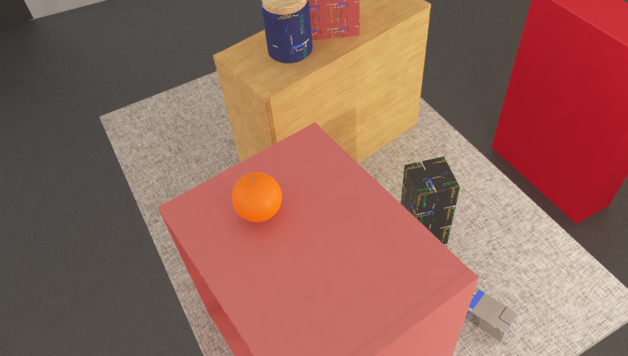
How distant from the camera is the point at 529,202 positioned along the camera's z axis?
3.667ft

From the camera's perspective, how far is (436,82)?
2.681 m

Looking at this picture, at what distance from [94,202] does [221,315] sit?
1555 millimetres

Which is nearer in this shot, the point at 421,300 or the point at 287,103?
the point at 421,300

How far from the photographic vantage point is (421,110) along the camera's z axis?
1315mm

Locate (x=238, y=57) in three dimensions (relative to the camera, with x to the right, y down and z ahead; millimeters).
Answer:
(-137, -219, 979)

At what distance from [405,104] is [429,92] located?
4.931 ft

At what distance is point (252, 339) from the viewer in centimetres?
61.9

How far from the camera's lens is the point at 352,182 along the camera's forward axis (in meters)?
0.760

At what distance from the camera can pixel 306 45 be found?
94.1 cm

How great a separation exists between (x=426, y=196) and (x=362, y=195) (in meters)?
0.175

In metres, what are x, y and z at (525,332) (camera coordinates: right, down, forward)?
(0.369, 0.270, 0.939)

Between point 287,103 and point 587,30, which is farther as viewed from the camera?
point 587,30

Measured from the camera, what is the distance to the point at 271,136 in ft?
3.183

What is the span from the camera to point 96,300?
2013mm

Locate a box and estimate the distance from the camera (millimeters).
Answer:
[431,195], 874 millimeters

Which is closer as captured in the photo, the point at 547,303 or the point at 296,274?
the point at 296,274

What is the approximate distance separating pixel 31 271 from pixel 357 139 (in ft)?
5.262
